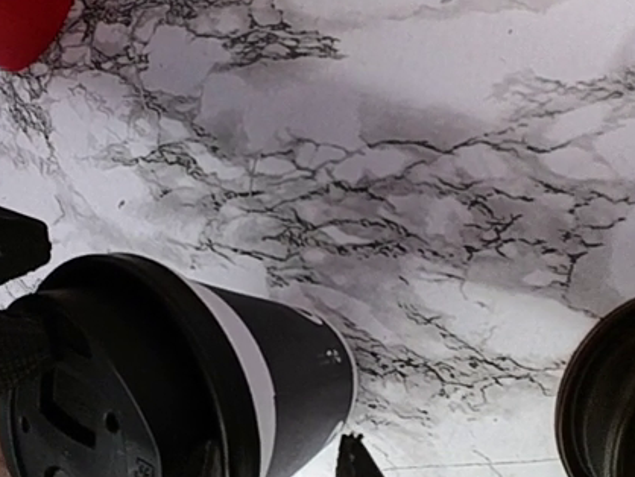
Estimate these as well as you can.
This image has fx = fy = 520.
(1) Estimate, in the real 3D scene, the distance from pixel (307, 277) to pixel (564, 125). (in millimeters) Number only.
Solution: 125
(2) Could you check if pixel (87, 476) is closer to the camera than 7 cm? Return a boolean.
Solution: False
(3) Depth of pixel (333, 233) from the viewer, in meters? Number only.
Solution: 0.226
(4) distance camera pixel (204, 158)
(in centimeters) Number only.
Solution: 25.8
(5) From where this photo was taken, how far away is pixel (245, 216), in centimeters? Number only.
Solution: 24.4
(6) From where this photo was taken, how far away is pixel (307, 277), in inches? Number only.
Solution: 9.0
